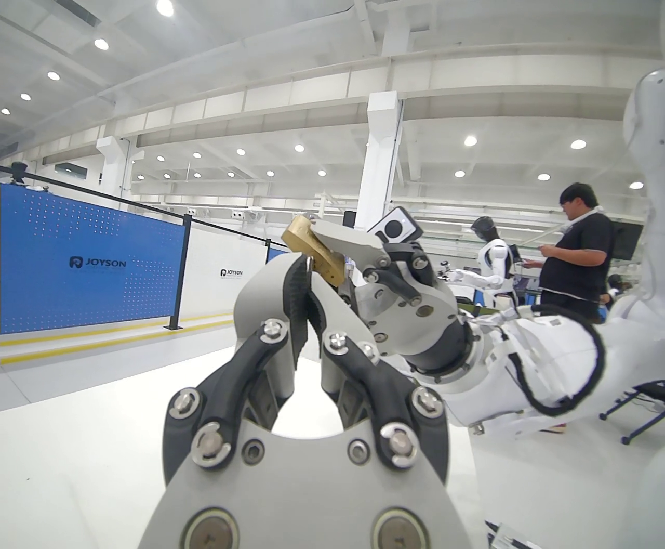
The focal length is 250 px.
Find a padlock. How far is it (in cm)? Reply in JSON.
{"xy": [314, 251], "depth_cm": 14.5}
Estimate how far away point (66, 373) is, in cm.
134.6
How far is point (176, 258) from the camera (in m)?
2.43
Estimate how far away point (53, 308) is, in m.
1.60
